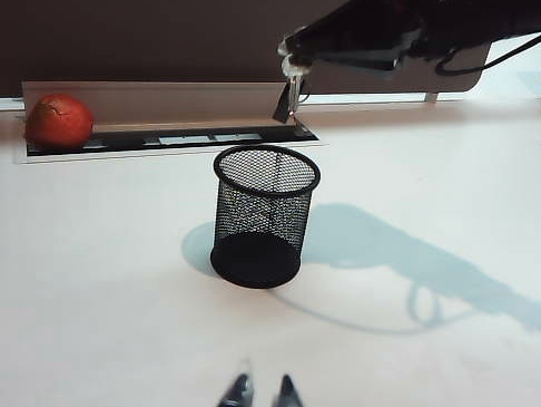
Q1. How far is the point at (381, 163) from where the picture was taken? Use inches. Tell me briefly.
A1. Maybe 27.3in.

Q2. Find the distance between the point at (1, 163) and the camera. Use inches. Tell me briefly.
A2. Close to 23.0in.

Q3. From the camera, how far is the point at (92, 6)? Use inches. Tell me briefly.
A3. Close to 25.7in.

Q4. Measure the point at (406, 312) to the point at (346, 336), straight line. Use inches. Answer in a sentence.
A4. The distance is about 2.6in.

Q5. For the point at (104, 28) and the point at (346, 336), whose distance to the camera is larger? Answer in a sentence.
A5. The point at (104, 28) is more distant.

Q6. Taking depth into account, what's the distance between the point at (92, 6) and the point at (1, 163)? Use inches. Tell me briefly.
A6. Best guess: 8.9in.

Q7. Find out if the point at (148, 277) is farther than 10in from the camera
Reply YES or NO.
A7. YES

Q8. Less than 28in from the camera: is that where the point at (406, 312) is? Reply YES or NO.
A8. YES

